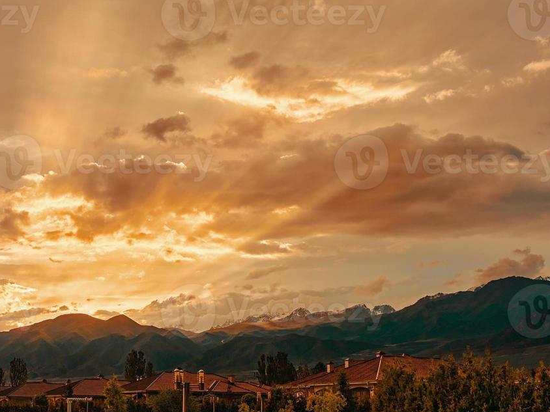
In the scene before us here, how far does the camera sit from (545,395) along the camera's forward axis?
20.7 meters

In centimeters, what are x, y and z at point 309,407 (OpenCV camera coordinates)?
(270, 1618, 6152)

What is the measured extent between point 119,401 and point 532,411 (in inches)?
2175

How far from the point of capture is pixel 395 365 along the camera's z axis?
25671mm

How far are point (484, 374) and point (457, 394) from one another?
0.98 meters

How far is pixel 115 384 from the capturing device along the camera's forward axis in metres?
70.4

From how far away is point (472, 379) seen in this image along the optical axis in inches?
877

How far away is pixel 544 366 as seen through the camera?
21.6 meters

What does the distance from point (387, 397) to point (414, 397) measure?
1384 mm

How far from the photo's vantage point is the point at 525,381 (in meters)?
21.3

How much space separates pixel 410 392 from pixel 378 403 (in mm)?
1771

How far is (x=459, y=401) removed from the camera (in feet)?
72.5

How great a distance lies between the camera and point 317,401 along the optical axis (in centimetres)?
4065

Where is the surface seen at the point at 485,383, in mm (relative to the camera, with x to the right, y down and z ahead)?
(5938, 5044, 21981)

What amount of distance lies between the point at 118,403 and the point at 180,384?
178 ft

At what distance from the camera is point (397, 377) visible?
975 inches

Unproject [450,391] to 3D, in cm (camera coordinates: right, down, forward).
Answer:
(509, 541, 2252)

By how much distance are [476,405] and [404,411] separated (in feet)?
8.73
